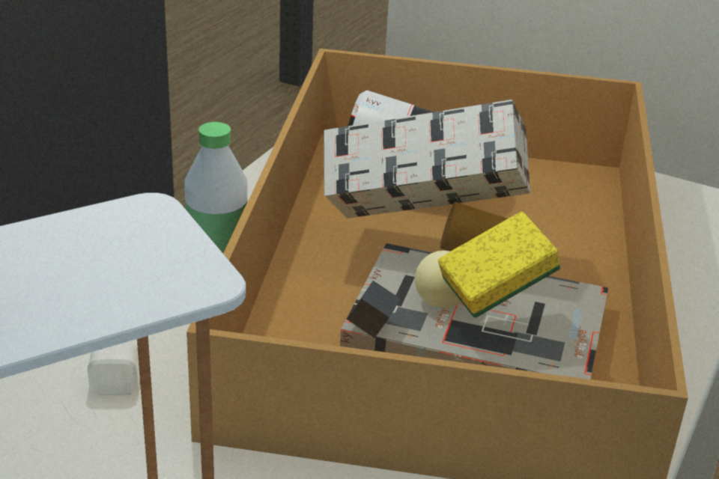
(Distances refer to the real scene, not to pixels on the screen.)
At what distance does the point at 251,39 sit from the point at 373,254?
286.3 centimetres

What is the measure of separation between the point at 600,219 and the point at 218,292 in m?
0.780

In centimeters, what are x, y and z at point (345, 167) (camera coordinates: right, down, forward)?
(-1.4, -7.4, 114.3)

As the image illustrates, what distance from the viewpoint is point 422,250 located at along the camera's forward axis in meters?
1.194

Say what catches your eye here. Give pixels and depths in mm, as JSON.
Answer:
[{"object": "plug", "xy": [114, 370], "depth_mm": 999}, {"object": "sponge", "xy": [499, 264], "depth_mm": 1027}]

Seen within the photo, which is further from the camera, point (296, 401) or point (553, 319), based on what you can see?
point (553, 319)

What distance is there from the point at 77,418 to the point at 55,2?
0.683 metres

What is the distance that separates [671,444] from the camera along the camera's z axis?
35.13 inches

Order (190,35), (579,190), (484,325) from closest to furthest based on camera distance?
(484,325) → (579,190) → (190,35)

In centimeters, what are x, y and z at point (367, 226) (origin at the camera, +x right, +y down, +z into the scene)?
(0.9, -1.5, 127.8)

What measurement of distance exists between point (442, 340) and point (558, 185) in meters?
0.392

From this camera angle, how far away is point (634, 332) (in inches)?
44.39

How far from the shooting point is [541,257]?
3.350 feet

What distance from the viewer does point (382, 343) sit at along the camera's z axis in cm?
106.4

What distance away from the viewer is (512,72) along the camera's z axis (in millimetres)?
1379

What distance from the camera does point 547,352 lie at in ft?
3.463

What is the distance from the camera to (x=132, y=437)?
0.973 m

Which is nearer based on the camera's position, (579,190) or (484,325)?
(484,325)
